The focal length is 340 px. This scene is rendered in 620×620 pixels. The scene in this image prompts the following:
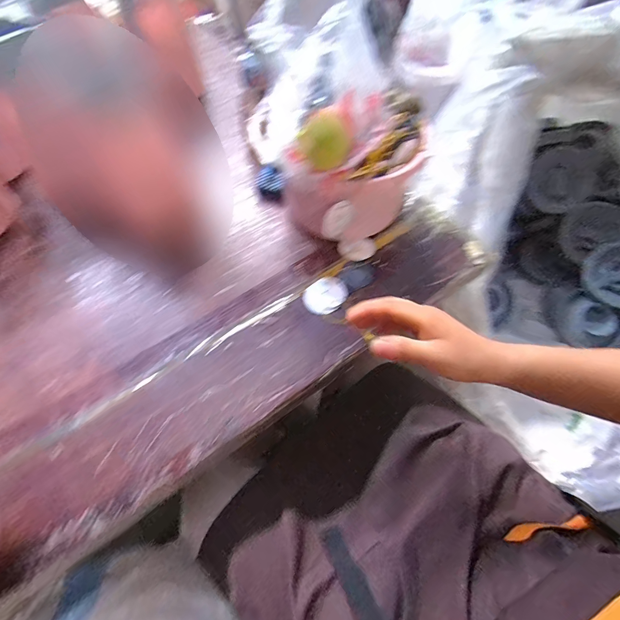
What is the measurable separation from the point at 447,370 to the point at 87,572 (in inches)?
27.75

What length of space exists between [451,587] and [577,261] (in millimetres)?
713

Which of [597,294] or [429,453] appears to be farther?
[597,294]

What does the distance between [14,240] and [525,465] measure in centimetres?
84.9

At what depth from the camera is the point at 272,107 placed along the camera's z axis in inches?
19.37

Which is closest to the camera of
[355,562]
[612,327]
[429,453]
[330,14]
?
[330,14]

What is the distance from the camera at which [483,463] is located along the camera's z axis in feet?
1.489

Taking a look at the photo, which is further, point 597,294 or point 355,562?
point 597,294

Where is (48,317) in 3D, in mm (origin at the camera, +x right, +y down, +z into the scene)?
(-381, 11, 492)

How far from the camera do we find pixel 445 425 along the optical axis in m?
0.492

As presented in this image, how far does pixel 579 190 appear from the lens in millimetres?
712

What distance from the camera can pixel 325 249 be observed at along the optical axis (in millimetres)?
543

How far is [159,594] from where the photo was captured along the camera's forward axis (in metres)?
0.509

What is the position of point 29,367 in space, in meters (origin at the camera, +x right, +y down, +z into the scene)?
(-0.377, 0.077, 0.451)

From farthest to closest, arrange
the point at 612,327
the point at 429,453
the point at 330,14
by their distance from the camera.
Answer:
1. the point at 612,327
2. the point at 429,453
3. the point at 330,14

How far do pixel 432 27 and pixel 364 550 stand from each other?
6.679 feet

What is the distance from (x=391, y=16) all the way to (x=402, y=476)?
201.6cm

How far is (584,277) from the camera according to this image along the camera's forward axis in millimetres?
742

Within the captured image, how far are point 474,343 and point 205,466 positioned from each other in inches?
12.78

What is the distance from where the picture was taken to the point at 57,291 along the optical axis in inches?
20.22

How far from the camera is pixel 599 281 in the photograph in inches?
28.72

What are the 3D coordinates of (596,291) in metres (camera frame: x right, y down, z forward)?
(0.617, -0.039, 0.730)

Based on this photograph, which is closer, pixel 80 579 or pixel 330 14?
pixel 330 14
